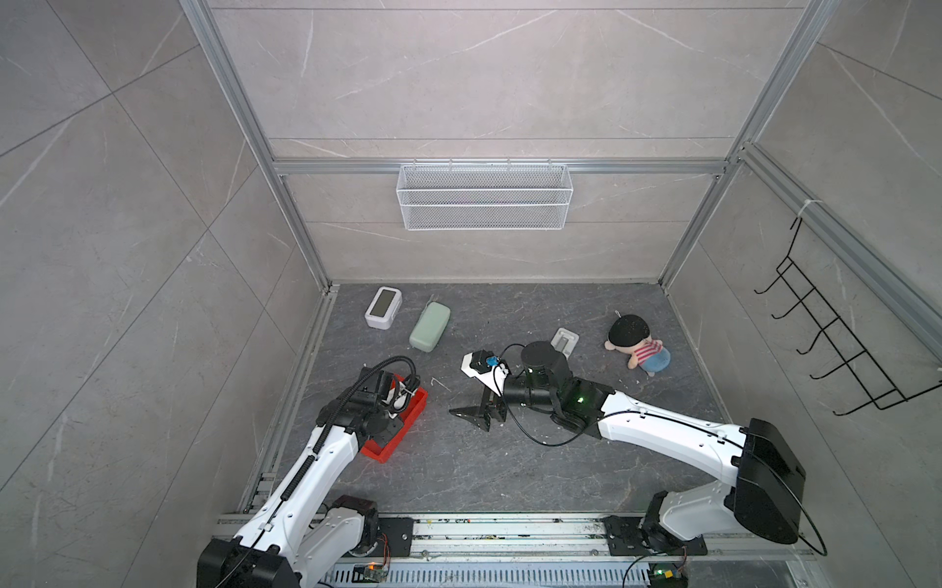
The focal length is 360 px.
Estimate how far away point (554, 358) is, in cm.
56.7
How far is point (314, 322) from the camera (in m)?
1.188
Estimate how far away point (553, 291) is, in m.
1.212
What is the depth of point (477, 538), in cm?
76.3
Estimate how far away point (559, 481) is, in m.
0.827
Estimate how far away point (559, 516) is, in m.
0.783
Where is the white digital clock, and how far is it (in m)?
(385, 304), 1.116 m
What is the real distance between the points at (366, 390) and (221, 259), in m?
0.464
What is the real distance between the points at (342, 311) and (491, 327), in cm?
48.6
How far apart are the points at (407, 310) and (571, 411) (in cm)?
71.8
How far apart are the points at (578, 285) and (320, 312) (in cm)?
88.6
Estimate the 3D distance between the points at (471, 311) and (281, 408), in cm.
61.2
